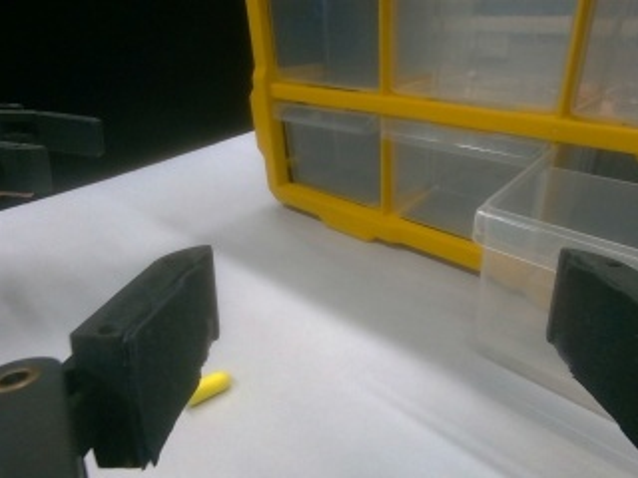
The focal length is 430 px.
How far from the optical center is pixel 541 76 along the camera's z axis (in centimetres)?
23.2

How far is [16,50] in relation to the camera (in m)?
0.465

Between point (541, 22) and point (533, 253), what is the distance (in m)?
0.139

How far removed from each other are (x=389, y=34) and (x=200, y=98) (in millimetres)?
408

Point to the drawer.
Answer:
(619, 247)

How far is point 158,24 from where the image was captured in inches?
21.66

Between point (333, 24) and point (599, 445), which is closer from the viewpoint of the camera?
point (599, 445)

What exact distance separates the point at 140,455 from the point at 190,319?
0.079ft

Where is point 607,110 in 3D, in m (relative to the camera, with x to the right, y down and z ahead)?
(0.148, -0.066, 0.213)

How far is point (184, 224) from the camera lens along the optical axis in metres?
0.422

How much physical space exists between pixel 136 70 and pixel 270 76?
10.26 inches

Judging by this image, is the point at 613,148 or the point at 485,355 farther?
the point at 485,355

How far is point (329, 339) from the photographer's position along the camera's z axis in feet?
0.884

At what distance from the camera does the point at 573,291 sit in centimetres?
8.7

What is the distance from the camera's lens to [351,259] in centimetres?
34.6

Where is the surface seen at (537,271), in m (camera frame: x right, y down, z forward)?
(0.093, 0.014, 0.179)

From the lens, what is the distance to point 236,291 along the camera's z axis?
1.051ft

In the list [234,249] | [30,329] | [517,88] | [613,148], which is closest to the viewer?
[613,148]
